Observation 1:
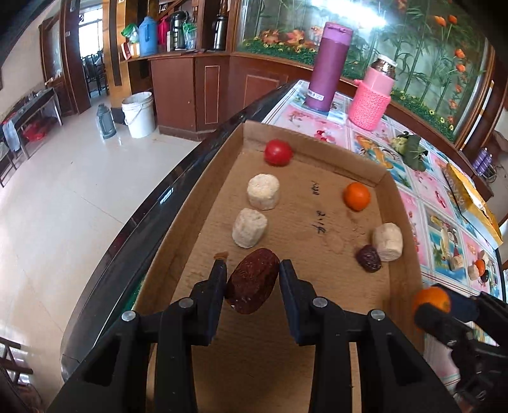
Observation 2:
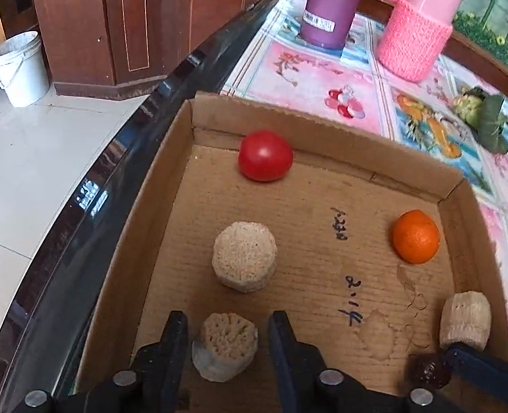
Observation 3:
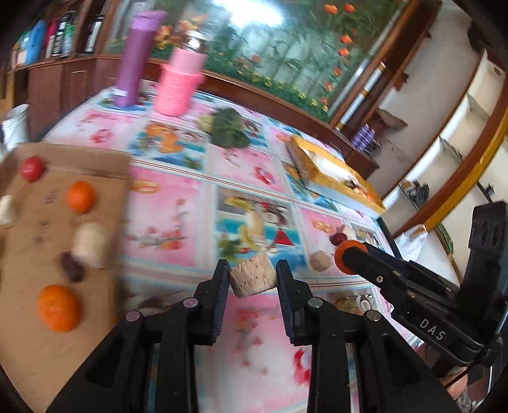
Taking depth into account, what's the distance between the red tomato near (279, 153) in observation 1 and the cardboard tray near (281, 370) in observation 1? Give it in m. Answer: ~0.21 meters
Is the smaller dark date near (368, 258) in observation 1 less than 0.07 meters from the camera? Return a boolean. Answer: false
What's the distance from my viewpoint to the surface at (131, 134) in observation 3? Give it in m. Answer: ~0.26 meters
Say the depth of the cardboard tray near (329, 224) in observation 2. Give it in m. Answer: ~0.18 meters
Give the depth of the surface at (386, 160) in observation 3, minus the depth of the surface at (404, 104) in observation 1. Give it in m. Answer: 0.58 meters
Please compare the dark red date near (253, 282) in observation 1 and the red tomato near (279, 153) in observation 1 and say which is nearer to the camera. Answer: the dark red date
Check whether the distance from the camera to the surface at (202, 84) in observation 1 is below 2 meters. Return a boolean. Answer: true
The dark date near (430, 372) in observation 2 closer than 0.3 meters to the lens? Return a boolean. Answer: true
